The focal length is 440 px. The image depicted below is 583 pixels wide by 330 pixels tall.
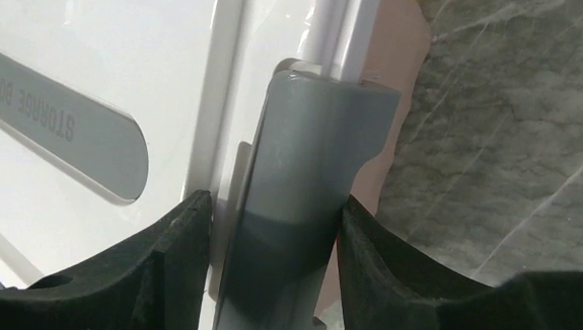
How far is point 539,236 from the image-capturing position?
22.7cm

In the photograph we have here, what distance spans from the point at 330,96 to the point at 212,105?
0.043 metres

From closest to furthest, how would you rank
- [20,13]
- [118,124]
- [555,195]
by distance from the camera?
[118,124] < [20,13] < [555,195]

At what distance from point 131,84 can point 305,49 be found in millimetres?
73

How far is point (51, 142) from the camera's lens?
0.623 ft

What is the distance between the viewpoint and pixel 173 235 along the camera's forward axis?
101 millimetres

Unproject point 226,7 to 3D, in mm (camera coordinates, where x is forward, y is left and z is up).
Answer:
(125, 19, 46)

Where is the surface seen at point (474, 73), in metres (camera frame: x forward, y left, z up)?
(0.233, -0.098, 0.049)

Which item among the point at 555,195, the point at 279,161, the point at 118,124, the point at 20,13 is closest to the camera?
the point at 279,161

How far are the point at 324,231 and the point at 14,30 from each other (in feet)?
0.568

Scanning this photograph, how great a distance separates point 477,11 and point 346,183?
159 millimetres

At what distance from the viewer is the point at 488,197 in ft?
0.783

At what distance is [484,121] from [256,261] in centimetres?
16.4

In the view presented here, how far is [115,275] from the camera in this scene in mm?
77

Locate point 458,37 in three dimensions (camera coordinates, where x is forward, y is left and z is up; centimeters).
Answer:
(23.5, -9.1, 6.9)

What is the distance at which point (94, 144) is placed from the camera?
6.73 inches

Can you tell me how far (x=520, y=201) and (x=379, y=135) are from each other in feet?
0.475

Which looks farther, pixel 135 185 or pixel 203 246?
pixel 135 185

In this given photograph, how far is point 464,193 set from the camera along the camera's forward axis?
24.5 cm

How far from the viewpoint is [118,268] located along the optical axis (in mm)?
82

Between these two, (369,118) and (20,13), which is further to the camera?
(20,13)

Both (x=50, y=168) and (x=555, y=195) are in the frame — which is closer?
(x=50, y=168)

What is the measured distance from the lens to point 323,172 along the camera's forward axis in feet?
0.380
